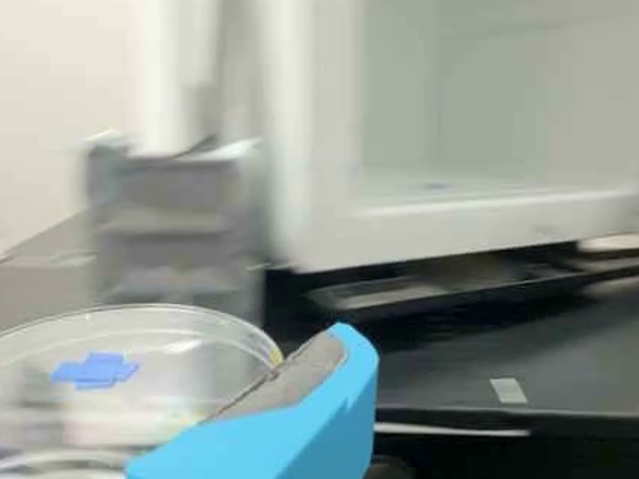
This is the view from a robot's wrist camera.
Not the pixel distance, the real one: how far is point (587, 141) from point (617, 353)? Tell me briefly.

Close to 24.6 cm.

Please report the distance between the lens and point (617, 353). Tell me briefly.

Point (617, 353) sits about 36.3 cm away.

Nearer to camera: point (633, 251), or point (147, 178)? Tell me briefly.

Looks like point (147, 178).

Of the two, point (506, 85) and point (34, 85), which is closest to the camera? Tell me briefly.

The nearer one is point (506, 85).

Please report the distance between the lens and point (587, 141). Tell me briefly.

It's roughly 55.3 cm from the lens.

